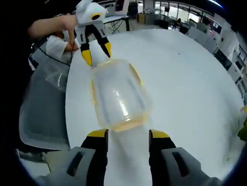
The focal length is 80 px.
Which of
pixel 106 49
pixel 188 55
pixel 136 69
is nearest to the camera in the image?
pixel 106 49

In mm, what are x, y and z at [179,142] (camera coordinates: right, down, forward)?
(138, 126, 152)

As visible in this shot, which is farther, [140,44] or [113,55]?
[140,44]

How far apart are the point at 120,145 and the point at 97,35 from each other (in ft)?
1.04

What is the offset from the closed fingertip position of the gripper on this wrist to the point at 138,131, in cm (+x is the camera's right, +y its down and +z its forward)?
(1.8, 3.6, 5.9)

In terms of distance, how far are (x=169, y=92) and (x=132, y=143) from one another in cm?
18.4

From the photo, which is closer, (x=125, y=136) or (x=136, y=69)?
(x=125, y=136)

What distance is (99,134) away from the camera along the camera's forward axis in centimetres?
8.8

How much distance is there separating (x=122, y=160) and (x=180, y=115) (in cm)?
19.4

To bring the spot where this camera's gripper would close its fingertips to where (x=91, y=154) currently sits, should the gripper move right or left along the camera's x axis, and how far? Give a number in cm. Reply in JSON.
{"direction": "left", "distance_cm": 3.9}

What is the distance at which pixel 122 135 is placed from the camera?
18.4cm

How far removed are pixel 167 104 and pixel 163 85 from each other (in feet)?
0.23

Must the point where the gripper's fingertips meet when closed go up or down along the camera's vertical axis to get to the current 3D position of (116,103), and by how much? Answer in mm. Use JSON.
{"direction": "up", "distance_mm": 31}

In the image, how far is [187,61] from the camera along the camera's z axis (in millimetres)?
310

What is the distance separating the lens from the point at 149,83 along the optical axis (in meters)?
0.26

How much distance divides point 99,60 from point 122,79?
177 millimetres

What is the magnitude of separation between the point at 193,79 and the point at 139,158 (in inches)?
13.17

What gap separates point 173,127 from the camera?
7.00 inches

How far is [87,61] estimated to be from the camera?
0.19m

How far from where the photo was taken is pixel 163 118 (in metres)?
0.20

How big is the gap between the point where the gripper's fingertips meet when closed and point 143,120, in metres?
0.08

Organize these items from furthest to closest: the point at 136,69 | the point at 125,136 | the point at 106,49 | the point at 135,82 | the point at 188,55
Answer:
the point at 188,55, the point at 136,69, the point at 135,82, the point at 106,49, the point at 125,136

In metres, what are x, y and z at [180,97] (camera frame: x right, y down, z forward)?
(0.171, 0.011, 0.218)

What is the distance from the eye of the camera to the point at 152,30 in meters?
0.60

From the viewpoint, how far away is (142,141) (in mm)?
172

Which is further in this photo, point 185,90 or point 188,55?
point 188,55

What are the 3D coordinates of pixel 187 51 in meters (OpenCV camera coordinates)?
(0.394, -0.278, 0.367)
